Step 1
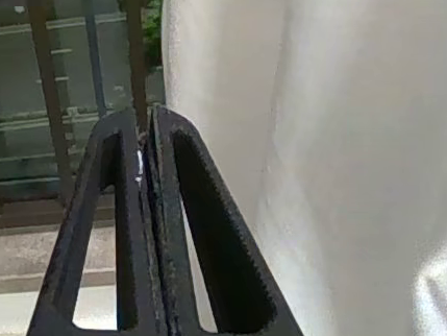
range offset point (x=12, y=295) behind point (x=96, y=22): 20.9 centimeters
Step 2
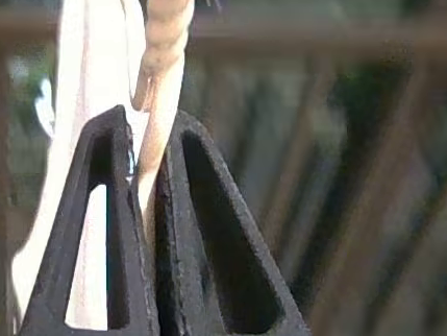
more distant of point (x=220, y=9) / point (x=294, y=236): Point (x=294, y=236)
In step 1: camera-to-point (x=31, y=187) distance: 120.5 centimeters
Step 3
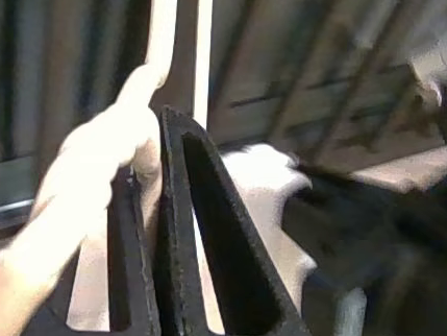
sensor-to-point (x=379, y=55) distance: 108.5 centimeters
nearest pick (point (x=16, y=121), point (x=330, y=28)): Point (x=16, y=121)
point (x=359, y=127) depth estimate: 125.0 centimeters
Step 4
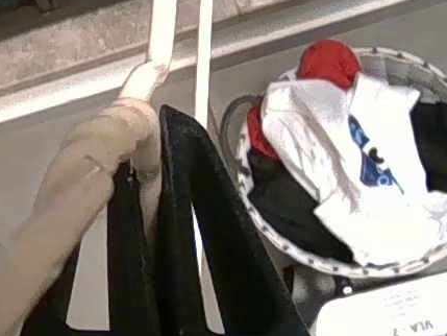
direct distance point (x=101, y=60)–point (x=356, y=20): 49.0 centimeters
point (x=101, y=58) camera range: 119.7 centimeters
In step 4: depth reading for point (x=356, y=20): 134.6 centimeters
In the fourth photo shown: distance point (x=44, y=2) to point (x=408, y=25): 70.1 centimeters
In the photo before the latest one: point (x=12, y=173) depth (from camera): 92.3 centimeters
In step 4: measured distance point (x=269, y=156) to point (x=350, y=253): 18.8 centimeters
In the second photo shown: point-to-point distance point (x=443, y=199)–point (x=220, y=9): 48.8 centimeters
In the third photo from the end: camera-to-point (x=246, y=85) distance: 87.7 centimeters
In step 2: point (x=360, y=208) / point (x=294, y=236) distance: 11.7 centimeters
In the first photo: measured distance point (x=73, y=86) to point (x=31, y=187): 26.1 centimeters
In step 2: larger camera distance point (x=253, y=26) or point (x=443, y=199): Point (x=443, y=199)
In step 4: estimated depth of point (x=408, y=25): 139.2 centimeters
